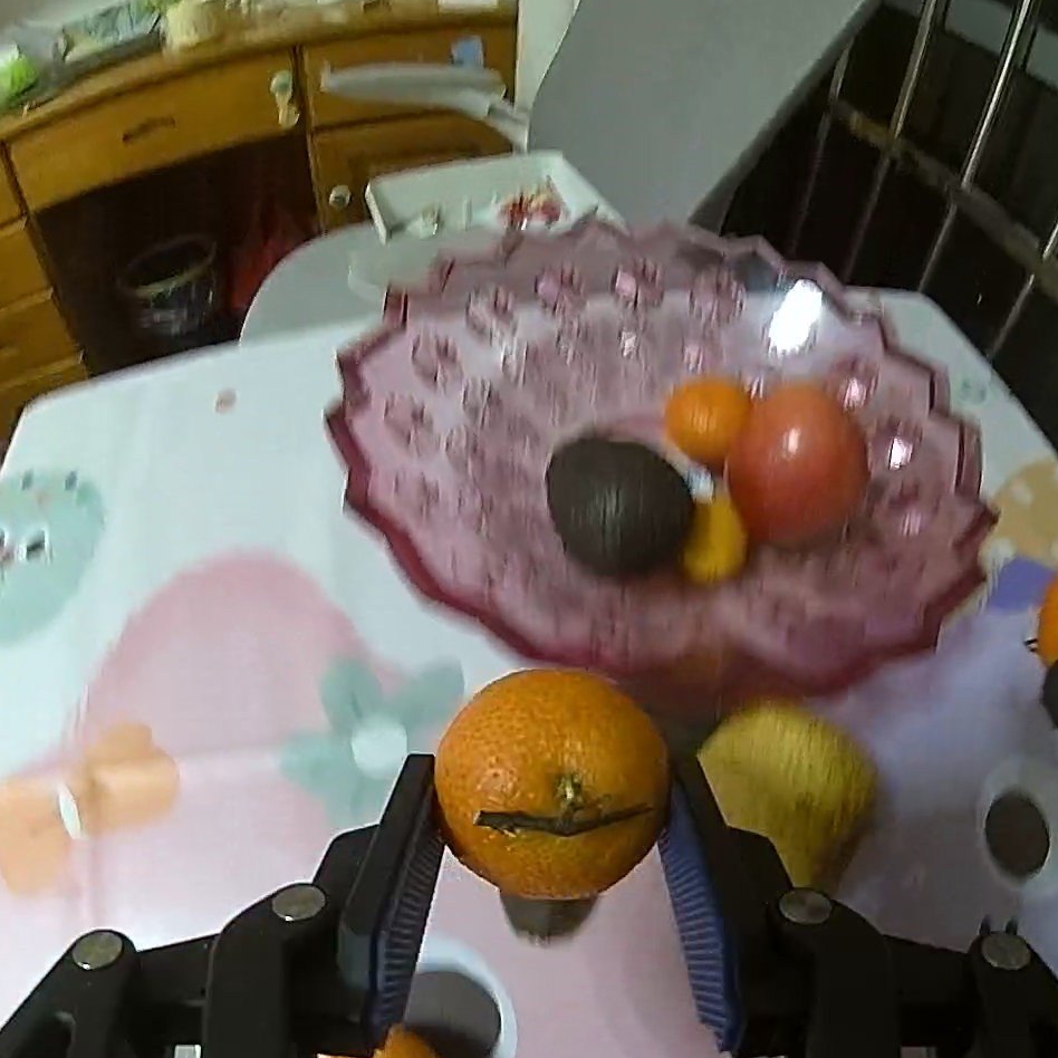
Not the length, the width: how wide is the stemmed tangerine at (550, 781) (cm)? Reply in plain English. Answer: A grasp on the stemmed tangerine at (550, 781) requires a jaw opening of about 3.8 cm.
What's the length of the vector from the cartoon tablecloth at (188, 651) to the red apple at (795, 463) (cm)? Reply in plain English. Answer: The red apple at (795, 463) lies at a distance from the cartoon tablecloth at (188, 651) of about 25.7 cm.
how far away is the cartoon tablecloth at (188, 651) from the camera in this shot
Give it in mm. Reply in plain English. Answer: The distance from the camera to the cartoon tablecloth at (188, 651) is 264 mm.
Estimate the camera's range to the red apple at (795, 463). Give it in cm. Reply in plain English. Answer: Looking through the camera, the red apple at (795, 463) is about 24.6 cm away.
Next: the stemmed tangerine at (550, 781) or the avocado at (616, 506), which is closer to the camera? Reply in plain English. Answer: In the comparison between the stemmed tangerine at (550, 781) and the avocado at (616, 506), the closer to the camera is the stemmed tangerine.
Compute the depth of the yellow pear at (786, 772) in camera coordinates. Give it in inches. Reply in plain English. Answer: The yellow pear at (786, 772) appears at a camera distance of 7.1 in.
